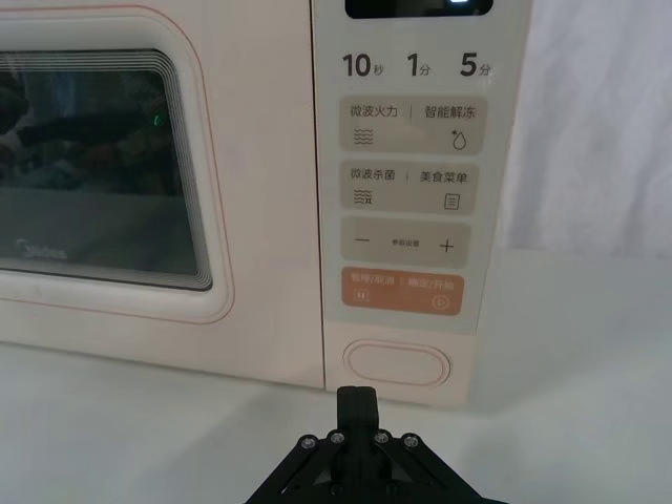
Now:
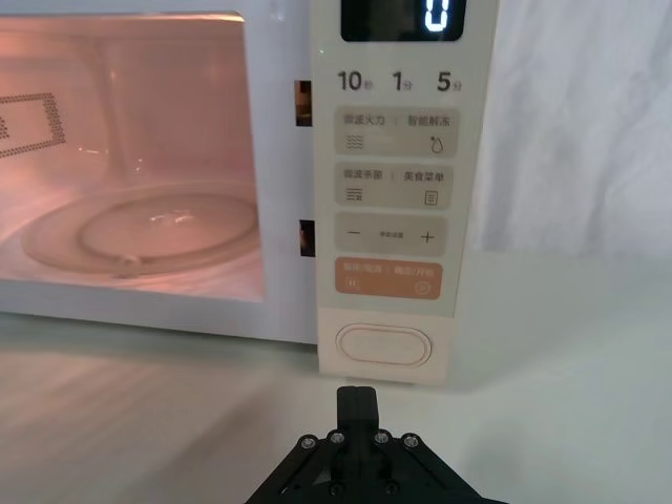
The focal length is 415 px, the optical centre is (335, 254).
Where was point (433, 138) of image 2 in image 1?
[454, 132]
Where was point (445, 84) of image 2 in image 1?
[470, 68]
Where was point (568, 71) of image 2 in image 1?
[610, 50]
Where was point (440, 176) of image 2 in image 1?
[463, 177]
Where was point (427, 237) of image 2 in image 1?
[447, 246]
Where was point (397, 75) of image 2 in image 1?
[412, 57]
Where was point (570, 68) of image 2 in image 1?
[613, 47]
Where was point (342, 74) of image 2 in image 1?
[348, 57]
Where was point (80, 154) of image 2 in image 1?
hidden
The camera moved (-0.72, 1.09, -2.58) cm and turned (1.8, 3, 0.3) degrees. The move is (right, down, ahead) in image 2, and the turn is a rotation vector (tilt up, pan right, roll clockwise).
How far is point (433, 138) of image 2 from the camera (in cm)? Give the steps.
In image 1: (454, 132)
Lens distortion: small
With the camera's turn undone = (454, 132) rotated by (-1.8, -3, -0.3) degrees = (429, 147)
Disparity in y = 147 − 138 = 9 px, too small to triangulate
Estimated depth ≈ 19.4 cm
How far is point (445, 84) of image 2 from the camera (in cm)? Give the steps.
In image 1: (470, 68)
Lens distortion: small
With the camera's turn undone = (470, 68) rotated by (-1.8, -3, -0.3) degrees = (444, 86)
Disparity in y = 86 − 84 = 2 px, too small to triangulate
Estimated depth ≈ 18.3 cm
